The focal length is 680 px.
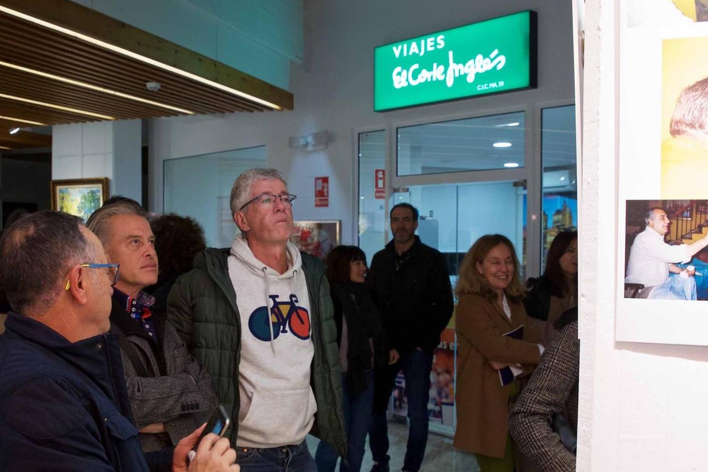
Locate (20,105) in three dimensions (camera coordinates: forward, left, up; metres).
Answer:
(7.48, 3.65, 1.42)

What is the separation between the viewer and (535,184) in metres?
5.78

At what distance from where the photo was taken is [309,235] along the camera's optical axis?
287 inches

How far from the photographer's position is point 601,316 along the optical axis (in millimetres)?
987

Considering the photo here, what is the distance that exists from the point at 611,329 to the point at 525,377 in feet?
7.61

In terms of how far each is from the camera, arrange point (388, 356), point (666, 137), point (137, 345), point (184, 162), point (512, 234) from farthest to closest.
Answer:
point (184, 162), point (512, 234), point (388, 356), point (137, 345), point (666, 137)

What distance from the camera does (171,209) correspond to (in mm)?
9311

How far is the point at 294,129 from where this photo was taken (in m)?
7.62

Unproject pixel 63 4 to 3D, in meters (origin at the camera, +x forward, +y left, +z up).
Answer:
(5.06, 2.13, 1.69)

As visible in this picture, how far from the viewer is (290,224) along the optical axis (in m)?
2.33

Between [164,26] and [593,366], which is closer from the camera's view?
[593,366]

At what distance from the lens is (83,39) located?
531 centimetres

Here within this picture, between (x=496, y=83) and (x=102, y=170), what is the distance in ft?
17.3

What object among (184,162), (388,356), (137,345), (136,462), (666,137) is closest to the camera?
(666,137)

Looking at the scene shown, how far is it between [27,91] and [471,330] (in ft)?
18.3

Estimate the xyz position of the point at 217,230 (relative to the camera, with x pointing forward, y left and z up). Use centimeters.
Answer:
(886, 178, 6)

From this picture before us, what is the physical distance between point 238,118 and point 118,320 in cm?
666

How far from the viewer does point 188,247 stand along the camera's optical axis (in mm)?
2858

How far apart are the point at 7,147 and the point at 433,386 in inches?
311

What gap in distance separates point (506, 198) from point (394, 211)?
4.52 feet

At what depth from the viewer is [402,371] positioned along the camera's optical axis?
16.1 feet

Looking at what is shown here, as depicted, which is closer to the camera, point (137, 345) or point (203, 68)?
point (137, 345)

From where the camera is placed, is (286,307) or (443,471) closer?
(286,307)
